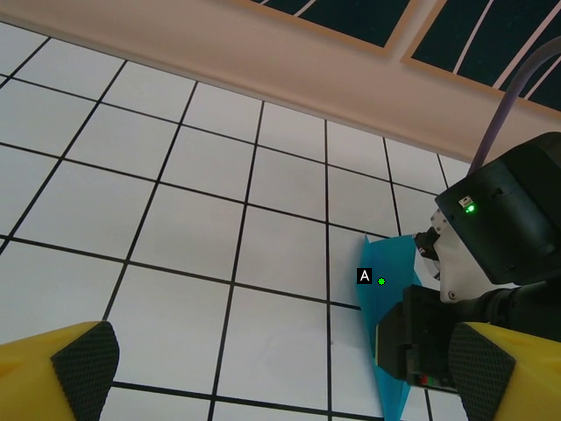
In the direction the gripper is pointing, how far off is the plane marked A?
Approx. 0.228 m
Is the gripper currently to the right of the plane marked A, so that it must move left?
Nope
